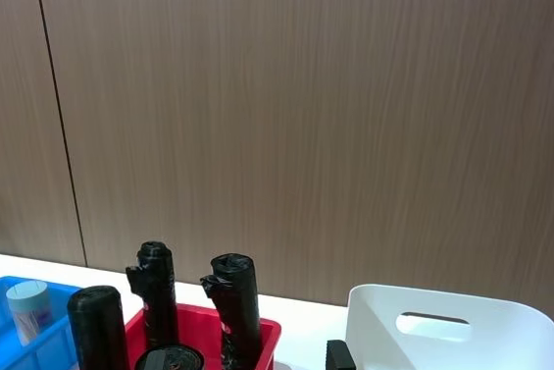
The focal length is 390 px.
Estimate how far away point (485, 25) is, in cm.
43.0
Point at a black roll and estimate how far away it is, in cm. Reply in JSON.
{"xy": [95, 308], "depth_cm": 32.5}
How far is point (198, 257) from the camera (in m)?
0.668
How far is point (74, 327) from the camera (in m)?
0.331
